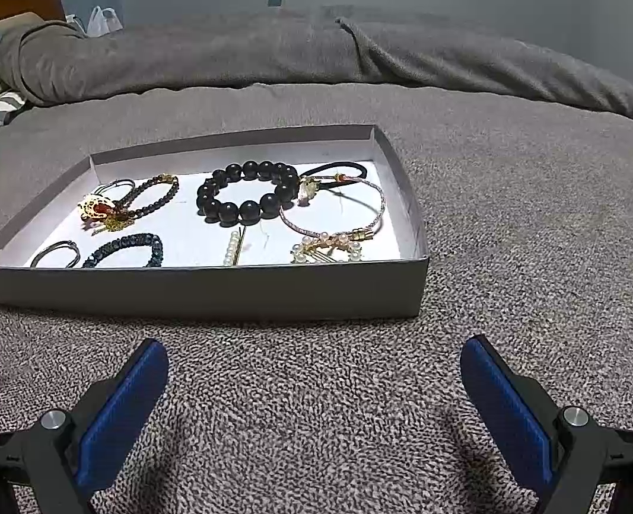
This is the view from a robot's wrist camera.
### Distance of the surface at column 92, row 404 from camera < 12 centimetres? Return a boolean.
true

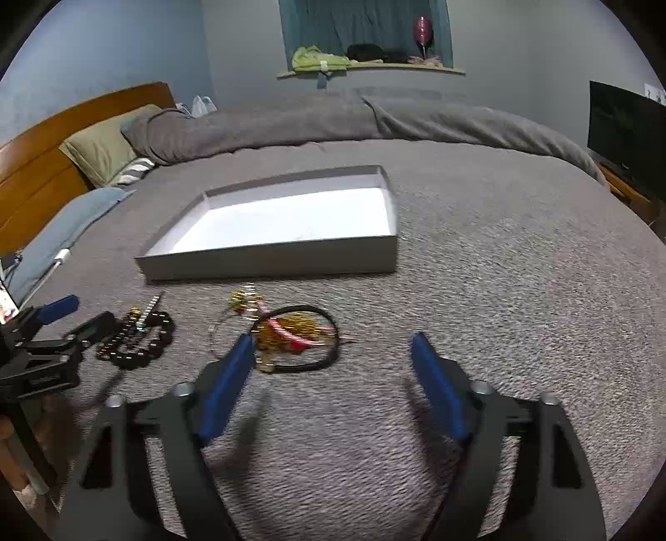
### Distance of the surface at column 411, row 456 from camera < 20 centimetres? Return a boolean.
true

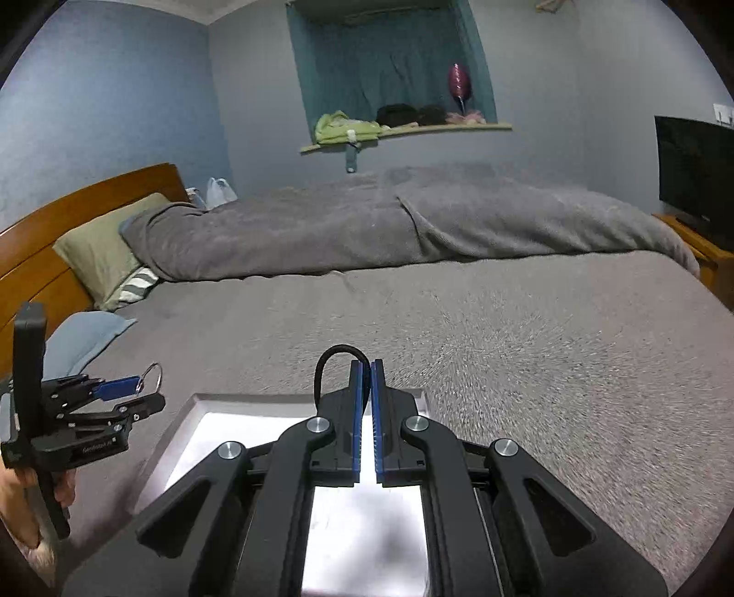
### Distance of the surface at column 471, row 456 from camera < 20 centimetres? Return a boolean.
true

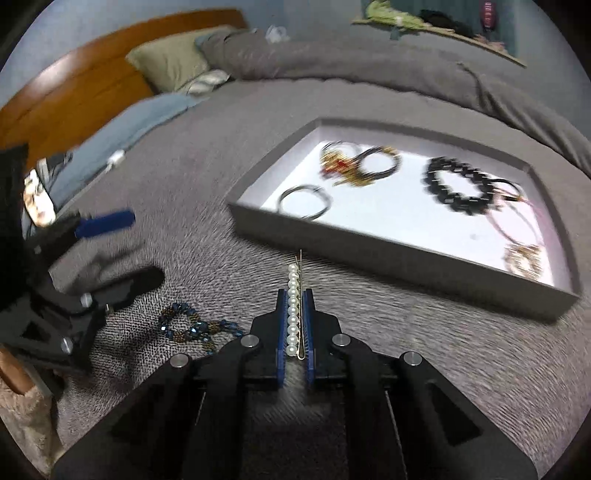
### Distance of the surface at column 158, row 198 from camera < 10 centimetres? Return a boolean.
false

